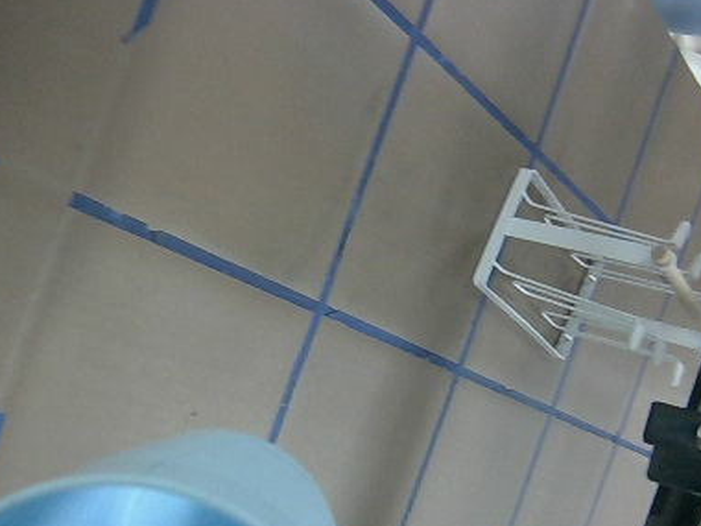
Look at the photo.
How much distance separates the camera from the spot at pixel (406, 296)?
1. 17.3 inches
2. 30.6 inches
2
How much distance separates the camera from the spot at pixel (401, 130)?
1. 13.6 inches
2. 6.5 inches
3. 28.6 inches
3
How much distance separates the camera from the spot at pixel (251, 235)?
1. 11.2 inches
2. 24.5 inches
2
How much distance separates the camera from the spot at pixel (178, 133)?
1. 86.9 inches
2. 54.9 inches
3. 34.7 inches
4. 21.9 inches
4
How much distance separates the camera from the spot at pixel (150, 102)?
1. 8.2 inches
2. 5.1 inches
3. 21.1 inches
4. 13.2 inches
3
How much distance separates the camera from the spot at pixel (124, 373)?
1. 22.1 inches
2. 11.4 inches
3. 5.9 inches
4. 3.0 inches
1
